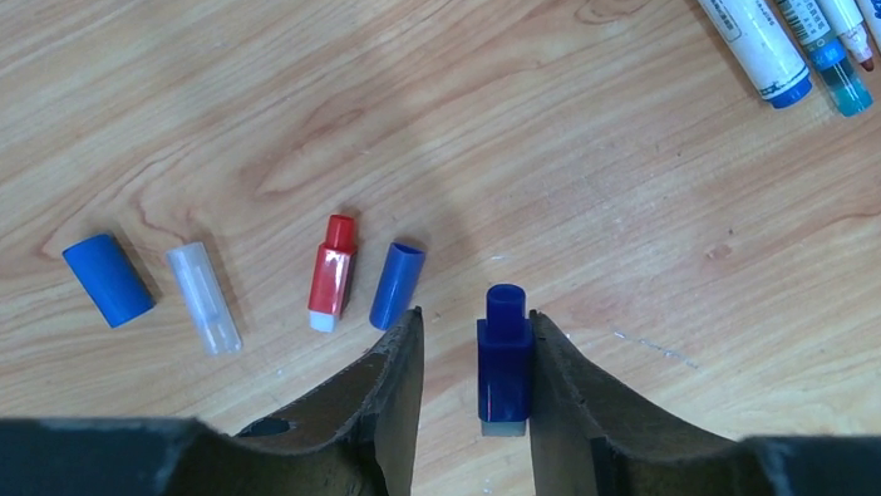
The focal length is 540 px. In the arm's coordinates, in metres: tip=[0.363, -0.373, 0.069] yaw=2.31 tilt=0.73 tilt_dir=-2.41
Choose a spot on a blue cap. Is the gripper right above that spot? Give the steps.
Blue cap: at (97, 260)
Spot straight below the gripper: (476, 323)
Gap right in the image ~ -0.129 m
Gap up in the image ~ 0.010 m
Image right, in the arm's axes = (cos(yaw), sin(yaw)) = (cos(2.31), sin(2.31)) = (-0.674, 0.739)
Image up, in the arm's axes = (-sin(yaw), cos(yaw)) = (-0.739, -0.674)
Move = gap right * image right + gap up * image up = -0.129 * (-0.674, 0.739) + 0.010 * (-0.739, -0.674) = (0.080, -0.102) m
Target = tip + move = (0.363, -0.373) + (0.080, -0.102) = (0.443, -0.475) m
Distance to move = sqrt(0.080**2 + (-0.102)**2) = 0.130 m
Lined up (within 0.02 m)? 0.130 >= 0.02, so no
